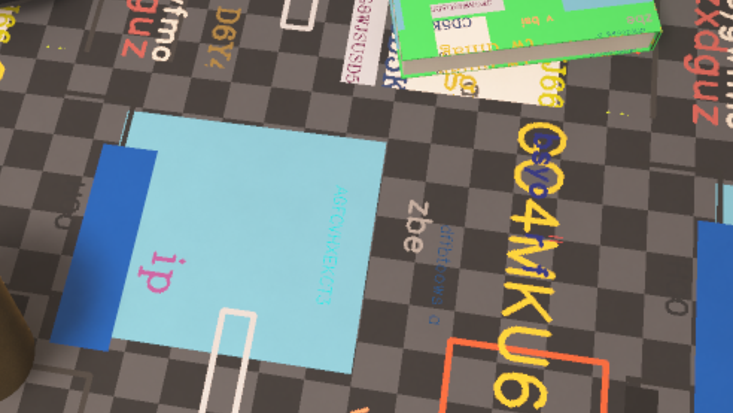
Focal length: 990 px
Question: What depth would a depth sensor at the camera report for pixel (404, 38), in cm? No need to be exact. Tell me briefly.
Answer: 57 cm from the camera.

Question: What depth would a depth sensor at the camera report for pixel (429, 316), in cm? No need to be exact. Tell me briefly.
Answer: 53 cm from the camera.

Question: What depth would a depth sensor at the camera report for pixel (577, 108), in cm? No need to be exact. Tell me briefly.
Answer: 58 cm from the camera.

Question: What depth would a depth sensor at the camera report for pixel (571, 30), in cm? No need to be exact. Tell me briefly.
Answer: 57 cm from the camera.

